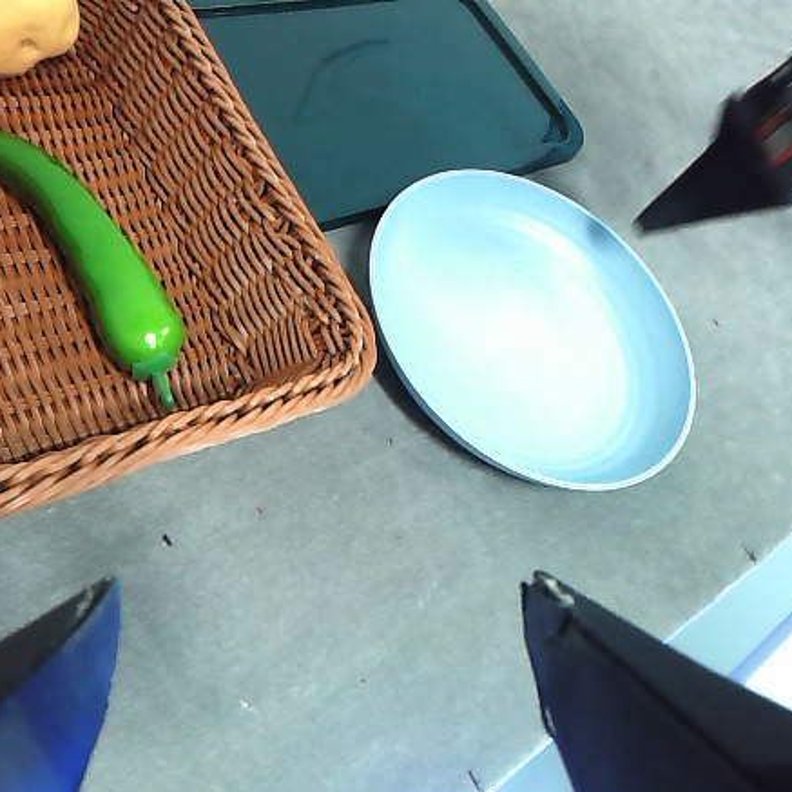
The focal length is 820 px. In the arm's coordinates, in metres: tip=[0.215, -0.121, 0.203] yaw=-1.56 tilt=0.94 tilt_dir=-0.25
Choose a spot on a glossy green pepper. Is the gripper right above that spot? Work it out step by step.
Glossy green pepper: at (136, 318)
Spot straight below the gripper: (146, 782)
Gap right in the image: about -0.028 m
Gap up in the image: about 0.160 m
Image right, in the arm's axes = (cos(yaw), sin(yaw)) = (cos(-1.56), sin(-1.56)) = (0.011, -1.000)
Image up, in the arm's axes = (-sin(yaw), cos(yaw)) = (1.000, 0.011)
Move = gap right * image right + gap up * image up = -0.028 * (0.011, -1.000) + 0.160 * (1.000, 0.011) = (0.160, 0.030) m
Goal = tip + move = (0.215, -0.121) + (0.160, 0.030) = (0.375, -0.091) m
Length of the move = sqrt(0.160^2 + 0.030^2) = 0.163 m
Lined up (within 0.02 m)? 0.163 >= 0.02, so no
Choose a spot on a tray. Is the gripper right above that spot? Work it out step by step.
Tray: at (374, 95)
Spot straight below the gripper: (146, 782)
Gap right in the image: about 0.095 m
Gap up in the image: about 0.391 m
Image right, in the arm's axes = (cos(yaw), sin(yaw)) = (cos(-1.56), sin(-1.56)) = (0.011, -1.000)
Image up, in the arm's axes = (-sin(yaw), cos(yaw)) = (1.000, 0.011)
Move = gap right * image right + gap up * image up = 0.095 * (0.011, -1.000) + 0.391 * (1.000, 0.011) = (0.392, -0.091) m
Goal = tip + move = (0.215, -0.121) + (0.392, -0.091) = (0.607, -0.212) m
Length of the move = sqrt(0.392^2 + (-0.091)^2) = 0.402 m
Lined up (within 0.02 m)? 0.402 >= 0.02, so no
